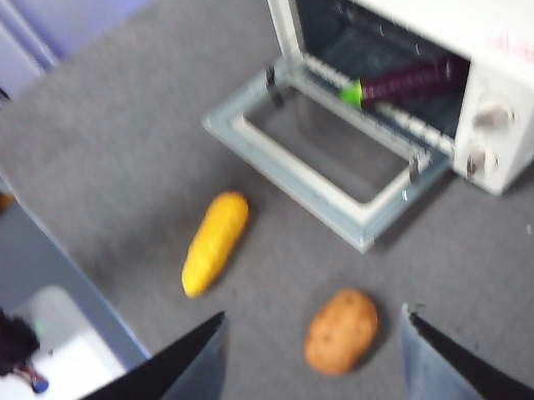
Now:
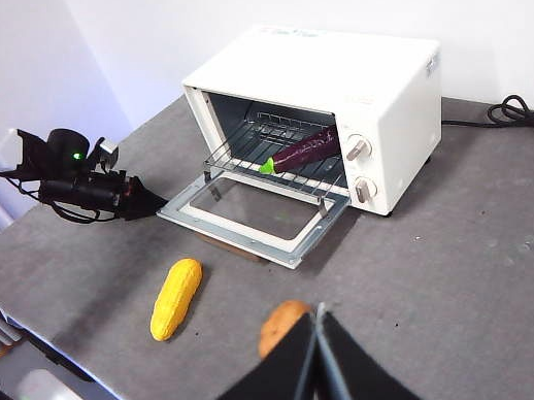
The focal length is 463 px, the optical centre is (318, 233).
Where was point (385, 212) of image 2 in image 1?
[497, 191]
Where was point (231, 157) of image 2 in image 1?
[305, 53]
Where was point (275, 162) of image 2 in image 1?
[364, 89]
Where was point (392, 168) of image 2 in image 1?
[527, 144]
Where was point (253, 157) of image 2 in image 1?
[332, 57]
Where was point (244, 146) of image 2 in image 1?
[323, 38]
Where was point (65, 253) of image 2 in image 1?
[91, 140]
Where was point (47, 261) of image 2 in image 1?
[71, 147]
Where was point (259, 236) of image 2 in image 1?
[325, 188]
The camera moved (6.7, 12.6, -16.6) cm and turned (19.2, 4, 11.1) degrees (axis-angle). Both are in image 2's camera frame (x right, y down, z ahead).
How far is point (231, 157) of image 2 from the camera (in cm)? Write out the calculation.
Same point in image 1: (305, 53)
Lens distortion: small
Corrected for the turn = (305, 53) rotated by (-19.2, -4, -11.1) degrees = (256, 223)
Disparity in y = 223 − 157 = 66 px
Pixels from centre = 223 − 233 = -10 px
Depth = (focal length × move down − pixels from centre × move ahead) / disparity = (463 × 12.6 − (-10) × (-16.6)) / 66 = (5833.8 − 166) / 66 = 5667.8 / 66 = 85.9 cm
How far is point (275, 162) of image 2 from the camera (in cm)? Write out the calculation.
Same point in image 1: (364, 89)
Lens distortion: small
Corrected for the turn = (364, 89) rotated by (-19.2, -4, -11.1) degrees = (318, 245)
Disparity in y = 245 − 162 = 83 px
Pixels from centre = 245 − 233 = 12 px
Depth = (focal length × move down − pixels from centre × move ahead) / disparity = (463 × 12.6 − 12 × (-16.6)) / 83 = (5833.8 − (-199.2)) / 83 = 6033 / 83 = 72.7 cm
